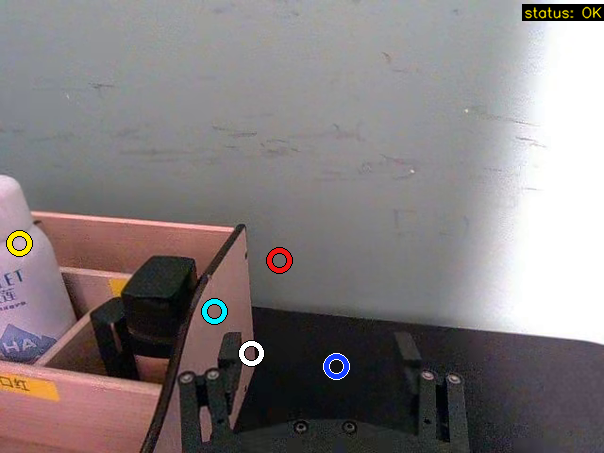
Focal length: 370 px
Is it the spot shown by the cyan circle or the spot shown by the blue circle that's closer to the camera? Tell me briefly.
It looks like the spot shown by the cyan circle is nearer.
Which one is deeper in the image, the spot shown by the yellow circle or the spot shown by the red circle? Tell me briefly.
My answer is the spot shown by the red circle.
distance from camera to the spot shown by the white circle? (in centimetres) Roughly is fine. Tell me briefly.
Around 31 cm.
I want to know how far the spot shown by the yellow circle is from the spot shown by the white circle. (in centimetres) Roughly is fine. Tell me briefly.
approx 19 cm
